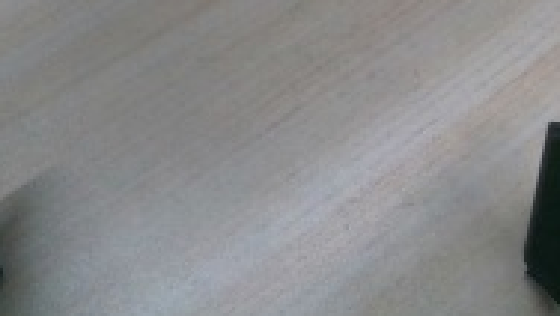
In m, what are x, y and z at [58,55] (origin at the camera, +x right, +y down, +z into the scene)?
(-0.052, -0.024, 0.146)

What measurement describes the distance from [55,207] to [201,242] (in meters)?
0.031

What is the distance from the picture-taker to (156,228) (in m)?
0.130

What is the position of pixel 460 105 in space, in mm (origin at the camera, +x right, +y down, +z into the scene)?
(40, -12, 151)

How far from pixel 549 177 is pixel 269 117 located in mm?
61

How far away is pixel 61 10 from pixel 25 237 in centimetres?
5.8

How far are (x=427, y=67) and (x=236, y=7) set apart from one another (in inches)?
1.86

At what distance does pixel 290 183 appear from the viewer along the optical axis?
5.43 inches

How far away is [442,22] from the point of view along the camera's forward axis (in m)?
0.161

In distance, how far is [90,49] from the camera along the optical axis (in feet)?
0.482

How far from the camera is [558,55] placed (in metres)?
0.161

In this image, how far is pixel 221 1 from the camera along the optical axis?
6.18 inches

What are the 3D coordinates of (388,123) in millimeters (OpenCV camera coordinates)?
(23, -8, 147)

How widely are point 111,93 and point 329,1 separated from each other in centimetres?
5.8

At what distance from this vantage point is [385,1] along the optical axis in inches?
6.38

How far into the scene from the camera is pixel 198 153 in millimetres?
138

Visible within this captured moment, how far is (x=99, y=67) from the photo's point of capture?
0.476 ft

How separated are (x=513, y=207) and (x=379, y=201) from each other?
28 millimetres
